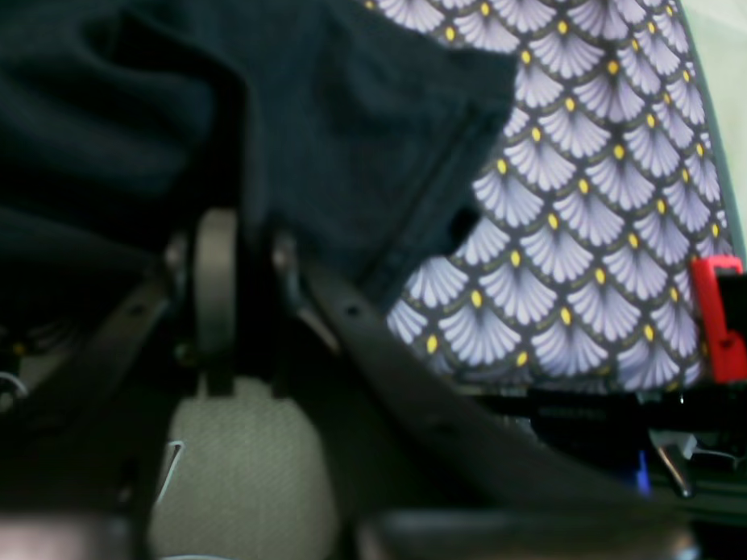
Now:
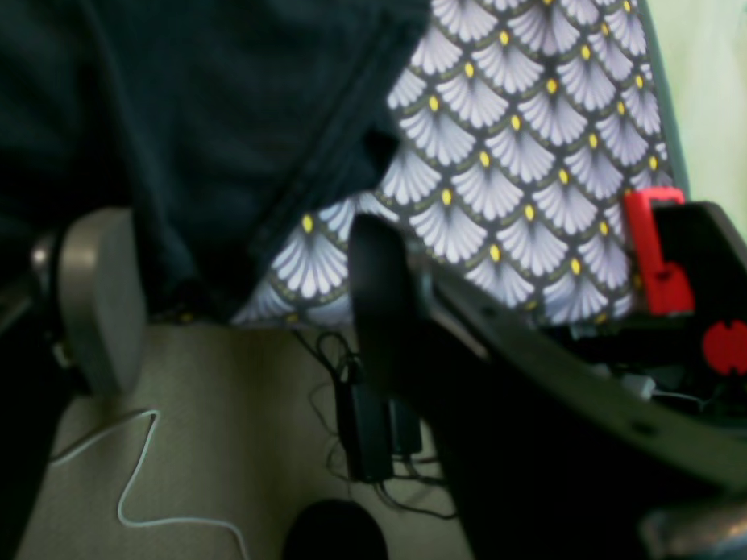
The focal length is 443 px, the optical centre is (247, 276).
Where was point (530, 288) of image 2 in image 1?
[603, 353]
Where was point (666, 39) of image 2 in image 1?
[722, 108]
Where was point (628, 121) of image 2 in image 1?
[691, 188]
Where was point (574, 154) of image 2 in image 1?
[643, 219]
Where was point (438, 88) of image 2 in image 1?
[506, 151]
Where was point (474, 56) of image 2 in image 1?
[540, 121]
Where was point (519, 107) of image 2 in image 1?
[586, 171]
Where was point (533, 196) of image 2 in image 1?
[604, 259]
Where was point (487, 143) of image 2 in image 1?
[555, 205]
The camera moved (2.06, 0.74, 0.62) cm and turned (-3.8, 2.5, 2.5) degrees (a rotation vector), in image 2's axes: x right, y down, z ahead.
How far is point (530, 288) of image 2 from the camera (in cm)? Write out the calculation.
Same point in image 1: (603, 353)
Lens distortion: small
With the camera's turn undone = (603, 353) rotated by (3.8, -2.5, -2.5) degrees = (572, 307)
Shift in x = 572 - 530 = 42 px
Pixels from centre = 572 - 247 = 325 px
Depth = (focal length * move right - pixels from centre * move ahead) / shift = (443 * 2.06 - 325 * 0.62) / 42 = (912.58 - 201.5) / 42 = 711.08 / 42 = 16.9 cm
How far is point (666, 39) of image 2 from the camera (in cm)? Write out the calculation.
Same point in image 1: (722, 108)
Lens distortion: too large to triangulate
Depth by eye ~ 22.8 cm
